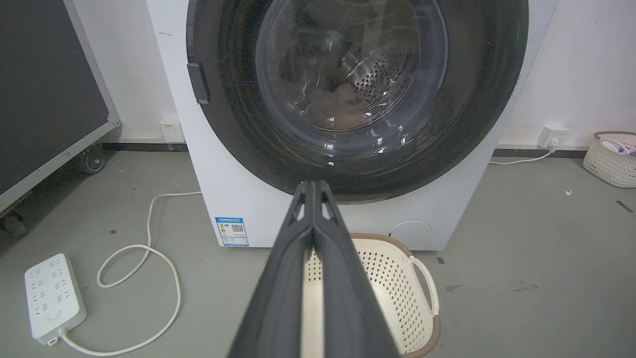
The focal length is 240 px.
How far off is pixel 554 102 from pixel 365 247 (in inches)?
42.22

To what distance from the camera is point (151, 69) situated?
0.927m

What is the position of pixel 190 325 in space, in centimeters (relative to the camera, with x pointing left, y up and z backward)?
(27.9, -33.5, -52.0)

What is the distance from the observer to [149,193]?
886 millimetres

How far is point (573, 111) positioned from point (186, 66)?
4.736ft

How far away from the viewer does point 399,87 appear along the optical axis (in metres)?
0.436

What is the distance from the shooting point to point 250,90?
1.335ft

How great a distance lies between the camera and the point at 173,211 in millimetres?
810

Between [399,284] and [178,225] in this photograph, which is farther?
[178,225]

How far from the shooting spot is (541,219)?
0.787 metres

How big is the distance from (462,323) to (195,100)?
71.9 centimetres

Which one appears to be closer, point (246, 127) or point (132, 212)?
point (246, 127)

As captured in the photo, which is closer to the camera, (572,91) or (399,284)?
(399,284)

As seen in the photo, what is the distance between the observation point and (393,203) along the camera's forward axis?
0.552 m

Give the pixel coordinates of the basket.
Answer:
(422, 278)

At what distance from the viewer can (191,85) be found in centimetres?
40.2

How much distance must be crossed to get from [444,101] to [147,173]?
109.9 cm

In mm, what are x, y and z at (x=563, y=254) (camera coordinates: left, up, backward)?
(-721, -238, -673)
